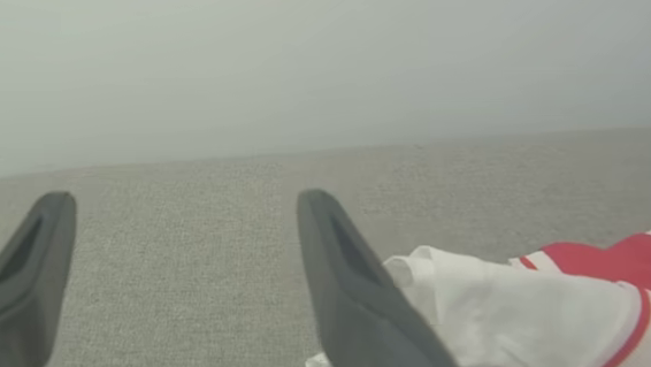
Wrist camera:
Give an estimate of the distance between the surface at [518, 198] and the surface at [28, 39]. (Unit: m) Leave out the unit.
0.518
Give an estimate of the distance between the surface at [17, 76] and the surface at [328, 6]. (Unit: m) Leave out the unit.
0.362
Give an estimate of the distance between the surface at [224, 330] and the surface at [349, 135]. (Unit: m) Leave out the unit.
0.410
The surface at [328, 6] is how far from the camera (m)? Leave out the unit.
0.587
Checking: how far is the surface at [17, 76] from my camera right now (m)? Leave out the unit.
0.595
